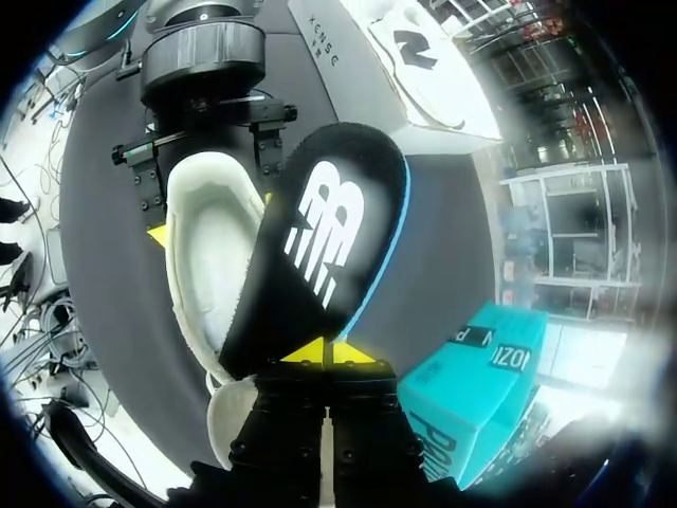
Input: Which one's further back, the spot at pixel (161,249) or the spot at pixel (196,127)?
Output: spot at pixel (161,249)
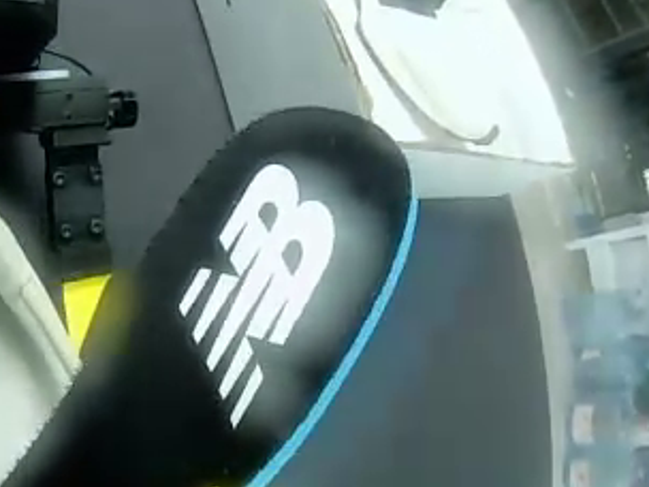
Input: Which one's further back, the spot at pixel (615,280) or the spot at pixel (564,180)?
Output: spot at pixel (564,180)
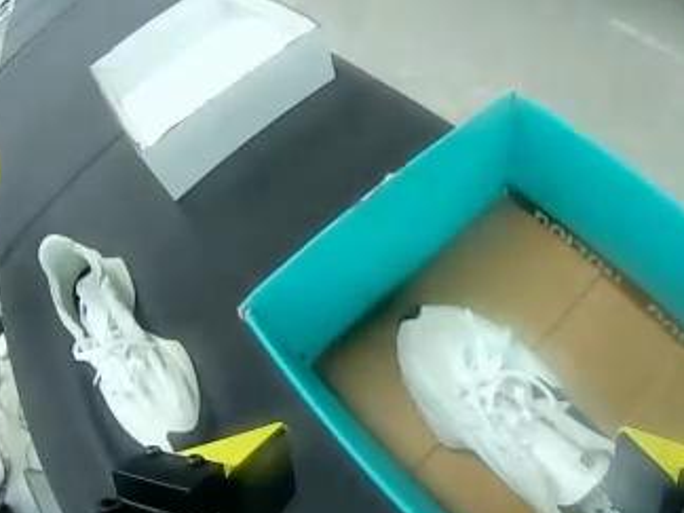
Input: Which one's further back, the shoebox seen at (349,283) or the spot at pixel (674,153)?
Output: spot at pixel (674,153)
